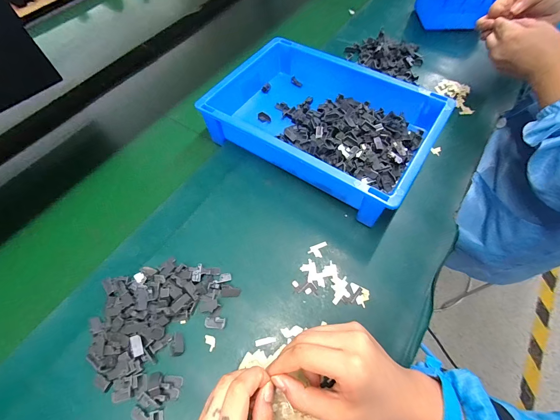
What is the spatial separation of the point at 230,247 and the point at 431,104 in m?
0.34

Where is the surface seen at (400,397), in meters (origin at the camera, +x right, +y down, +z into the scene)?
(0.102, 0.158, 0.232)

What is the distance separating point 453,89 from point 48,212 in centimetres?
68.4

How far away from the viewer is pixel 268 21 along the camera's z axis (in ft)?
2.16

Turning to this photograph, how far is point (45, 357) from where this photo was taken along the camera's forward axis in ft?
0.95

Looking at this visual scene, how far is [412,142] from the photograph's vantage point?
1.330 feet

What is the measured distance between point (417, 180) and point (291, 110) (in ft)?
0.73

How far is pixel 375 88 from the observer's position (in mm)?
441

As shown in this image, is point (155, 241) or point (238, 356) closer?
point (238, 356)

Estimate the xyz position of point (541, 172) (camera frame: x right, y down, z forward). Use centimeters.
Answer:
(36.7, -5.2, 38.7)

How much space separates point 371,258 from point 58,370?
36.6 cm

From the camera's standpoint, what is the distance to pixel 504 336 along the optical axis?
93.2cm

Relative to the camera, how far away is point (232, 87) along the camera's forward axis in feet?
1.41

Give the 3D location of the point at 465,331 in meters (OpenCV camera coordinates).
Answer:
(0.642, 0.418, 0.952)

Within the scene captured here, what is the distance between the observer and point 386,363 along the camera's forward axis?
0.24m

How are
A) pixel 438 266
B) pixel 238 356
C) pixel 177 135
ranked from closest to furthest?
pixel 238 356 → pixel 438 266 → pixel 177 135

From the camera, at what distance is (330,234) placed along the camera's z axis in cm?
36.2

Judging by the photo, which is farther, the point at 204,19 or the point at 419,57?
the point at 204,19

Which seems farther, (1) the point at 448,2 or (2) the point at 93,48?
(2) the point at 93,48

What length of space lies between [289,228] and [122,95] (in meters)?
0.42

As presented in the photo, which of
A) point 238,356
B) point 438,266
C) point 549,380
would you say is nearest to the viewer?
point 238,356

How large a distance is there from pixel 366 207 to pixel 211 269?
202 mm

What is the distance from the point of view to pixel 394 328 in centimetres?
30.6
